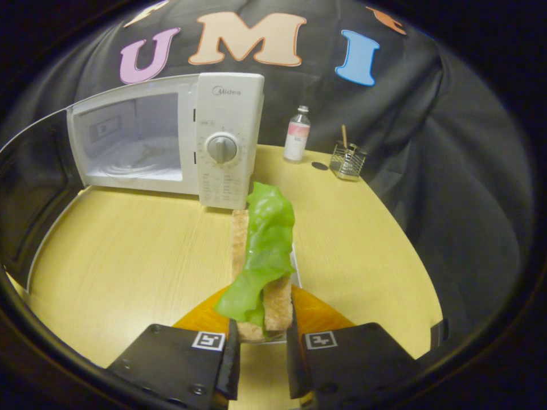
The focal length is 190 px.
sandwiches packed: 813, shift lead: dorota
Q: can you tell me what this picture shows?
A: a wide-angle view of a gripper at a light wooden table with bread and a green leafy piece in front of it, a white microwave with its door open, a small bottle and a wire holder, with colourful letters on a dark cloth behind.
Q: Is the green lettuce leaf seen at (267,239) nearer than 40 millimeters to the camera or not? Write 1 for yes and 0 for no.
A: 0
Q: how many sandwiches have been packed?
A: 813 sandwiches have been packed.
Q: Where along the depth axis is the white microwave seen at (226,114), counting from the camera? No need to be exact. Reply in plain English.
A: From the lens, the white microwave seen at (226,114) is about 209 millimeters away.
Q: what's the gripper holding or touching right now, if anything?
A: it looks to be holding bread with a green, lettuce-like leaf.
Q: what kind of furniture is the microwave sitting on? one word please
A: table
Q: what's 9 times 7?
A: it's 63
